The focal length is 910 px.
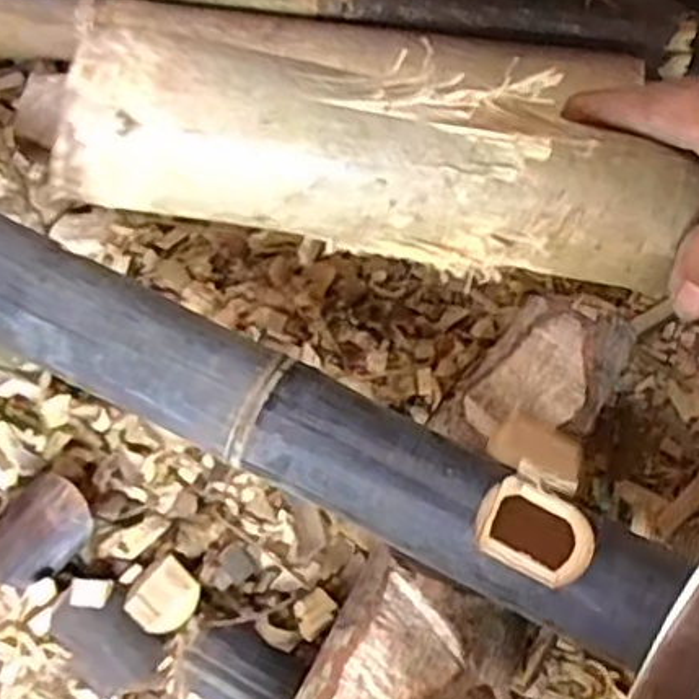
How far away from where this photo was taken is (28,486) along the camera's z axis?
0.584 m

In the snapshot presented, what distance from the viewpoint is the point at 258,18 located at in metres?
0.659

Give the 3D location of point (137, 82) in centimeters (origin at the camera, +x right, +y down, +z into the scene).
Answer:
(-7.0, -9.0, 30.9)

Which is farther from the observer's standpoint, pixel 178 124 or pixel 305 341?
pixel 305 341

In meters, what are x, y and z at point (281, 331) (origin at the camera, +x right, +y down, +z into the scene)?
(-0.043, -0.013, 0.620)

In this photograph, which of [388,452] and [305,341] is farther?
[305,341]

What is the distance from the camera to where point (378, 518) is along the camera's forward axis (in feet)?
1.579

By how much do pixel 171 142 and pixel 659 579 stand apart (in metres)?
0.312

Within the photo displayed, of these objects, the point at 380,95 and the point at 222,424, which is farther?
the point at 222,424

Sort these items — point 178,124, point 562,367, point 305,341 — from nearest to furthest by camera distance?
point 178,124 → point 562,367 → point 305,341

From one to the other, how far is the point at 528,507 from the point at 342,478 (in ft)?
0.314

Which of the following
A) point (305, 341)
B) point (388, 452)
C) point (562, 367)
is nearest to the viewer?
point (388, 452)

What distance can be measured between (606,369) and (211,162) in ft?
1.028

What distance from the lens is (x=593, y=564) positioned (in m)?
0.458

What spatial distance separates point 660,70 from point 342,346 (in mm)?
302

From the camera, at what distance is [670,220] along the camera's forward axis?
0.337m

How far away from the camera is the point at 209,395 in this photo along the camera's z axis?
1.613 feet

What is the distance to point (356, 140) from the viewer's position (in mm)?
320

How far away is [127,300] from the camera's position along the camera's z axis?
512 mm

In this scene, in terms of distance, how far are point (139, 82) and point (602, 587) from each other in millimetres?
316

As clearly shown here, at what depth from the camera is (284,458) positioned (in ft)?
1.598

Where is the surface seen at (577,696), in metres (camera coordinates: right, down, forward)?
(0.127, 0.189, 0.522)

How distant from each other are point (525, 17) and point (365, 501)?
36.7cm
